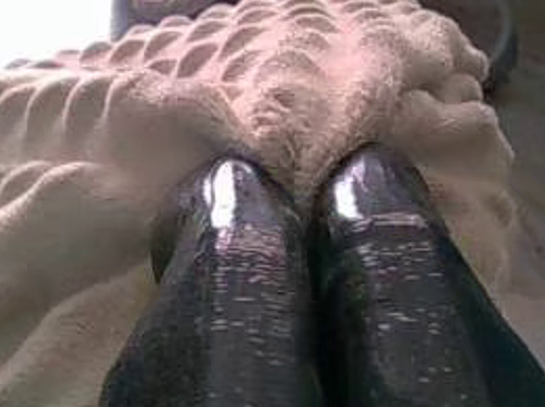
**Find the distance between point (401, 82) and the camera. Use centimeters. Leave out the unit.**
11.5

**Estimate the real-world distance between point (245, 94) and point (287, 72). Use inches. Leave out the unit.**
0.4

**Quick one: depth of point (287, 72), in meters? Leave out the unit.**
0.116

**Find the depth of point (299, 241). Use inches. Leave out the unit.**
3.0

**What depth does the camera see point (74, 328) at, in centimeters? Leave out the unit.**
9.8

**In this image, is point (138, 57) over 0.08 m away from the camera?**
yes

